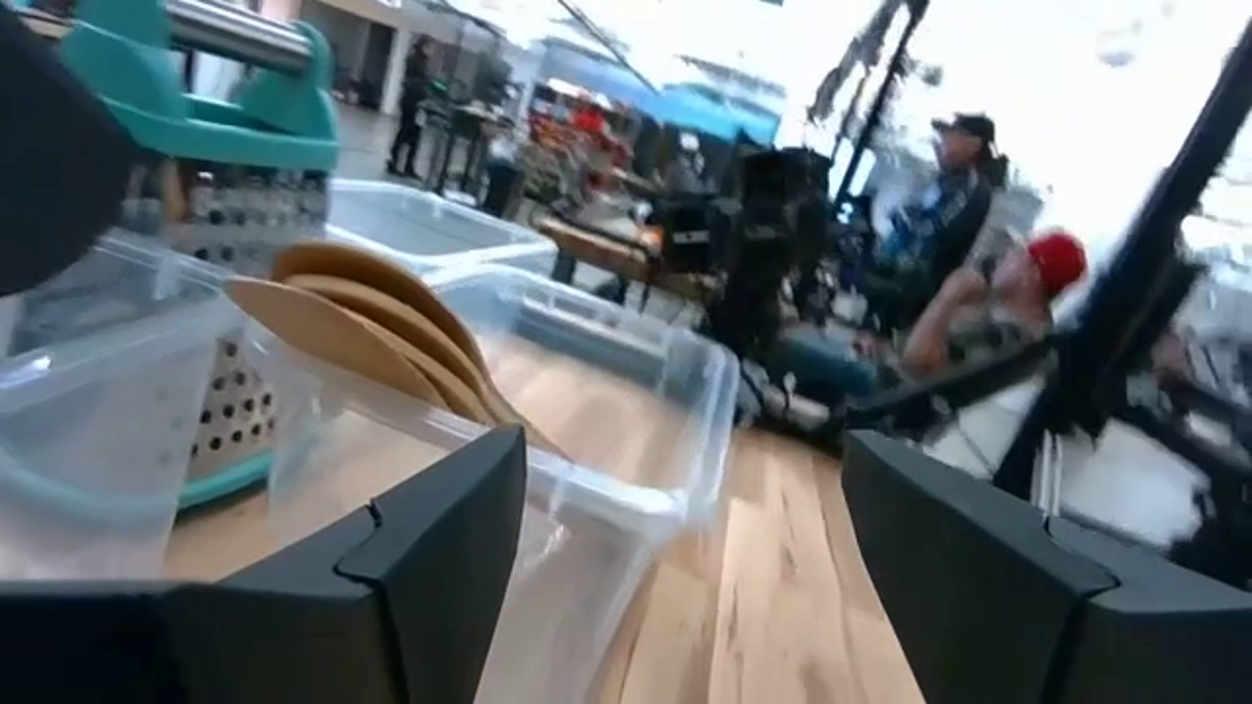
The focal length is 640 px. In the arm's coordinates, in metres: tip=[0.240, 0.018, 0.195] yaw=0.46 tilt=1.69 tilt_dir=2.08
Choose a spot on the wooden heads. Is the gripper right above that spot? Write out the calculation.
Wooden heads: at (349, 335)
Spot straight below the gripper: below the picture
Offset right in the picture ≈ -0.097 m
Offset up in the picture ≈ 0.096 m
Picture right, in the arm's axes = (cos(yaw), sin(yaw)) = (cos(0.46), sin(0.46)) = (0.896, 0.444)
Picture up, in the arm's axes = (-sin(yaw), cos(yaw)) = (-0.444, 0.896)
Move = offset right × picture right + offset up × picture up = -0.097 × (0.896, 0.444) + 0.096 × (-0.444, 0.896) = (-0.130, 0.043) m
Goal = tip + move = (0.240, 0.018) + (-0.130, 0.043) = (0.110, 0.061) m
Distance to move = √((-0.130)² + 0.043²) = 0.137 m
Lined up (within 0.02 m)? 0.137 ≥ 0.02, so no
